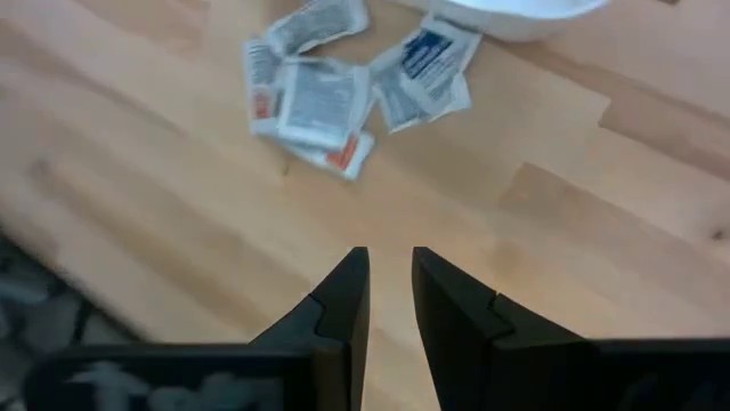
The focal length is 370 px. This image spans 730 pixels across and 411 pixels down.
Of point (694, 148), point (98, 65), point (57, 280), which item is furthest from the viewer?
point (57, 280)

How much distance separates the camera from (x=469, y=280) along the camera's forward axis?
0.276 feet

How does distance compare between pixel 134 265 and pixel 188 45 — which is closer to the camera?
pixel 188 45

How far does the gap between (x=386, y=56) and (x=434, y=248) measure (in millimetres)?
114

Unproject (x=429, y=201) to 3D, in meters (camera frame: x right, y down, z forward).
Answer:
(0.039, -0.001, 0.219)

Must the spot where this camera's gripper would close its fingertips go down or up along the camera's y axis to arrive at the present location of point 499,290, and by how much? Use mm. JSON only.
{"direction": "down", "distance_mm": 33}

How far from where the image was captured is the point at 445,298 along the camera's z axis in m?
0.080

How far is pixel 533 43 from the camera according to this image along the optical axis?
18.4cm

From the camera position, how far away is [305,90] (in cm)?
22.0

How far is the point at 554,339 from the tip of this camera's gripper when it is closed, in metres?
0.054

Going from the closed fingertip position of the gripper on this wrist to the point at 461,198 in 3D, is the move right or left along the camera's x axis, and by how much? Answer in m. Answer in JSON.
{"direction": "right", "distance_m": 0.046}

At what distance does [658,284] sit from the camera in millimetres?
188

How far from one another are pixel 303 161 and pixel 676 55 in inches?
7.84

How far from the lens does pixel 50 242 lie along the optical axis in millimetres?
348

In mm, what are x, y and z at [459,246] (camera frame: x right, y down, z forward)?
(57, 25, 218)

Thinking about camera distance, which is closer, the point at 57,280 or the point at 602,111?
the point at 602,111

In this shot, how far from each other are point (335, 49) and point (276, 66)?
0.126ft

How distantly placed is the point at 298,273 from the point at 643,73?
22.6 cm

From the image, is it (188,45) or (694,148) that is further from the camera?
(188,45)

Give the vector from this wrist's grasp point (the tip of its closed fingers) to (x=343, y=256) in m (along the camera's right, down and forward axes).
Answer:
(-0.023, 0.017, 0.136)

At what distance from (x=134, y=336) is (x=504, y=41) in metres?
0.376

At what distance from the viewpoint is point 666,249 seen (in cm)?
18.4

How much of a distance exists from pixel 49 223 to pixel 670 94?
1.554 ft

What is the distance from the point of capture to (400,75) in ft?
0.665

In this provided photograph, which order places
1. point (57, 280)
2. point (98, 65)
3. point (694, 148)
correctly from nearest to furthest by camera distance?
point (694, 148) → point (98, 65) → point (57, 280)

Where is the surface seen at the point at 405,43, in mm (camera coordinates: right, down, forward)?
(23, -85, 198)

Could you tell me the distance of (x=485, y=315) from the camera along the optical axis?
2.66 inches
